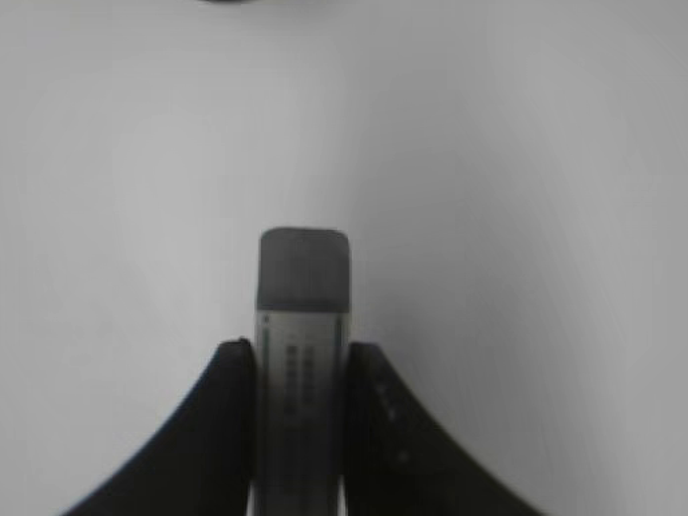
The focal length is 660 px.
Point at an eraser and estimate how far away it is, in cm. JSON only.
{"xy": [305, 318], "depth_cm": 10.7}
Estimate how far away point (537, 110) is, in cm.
27.8
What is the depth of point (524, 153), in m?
0.278
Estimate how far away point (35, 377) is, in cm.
28.1
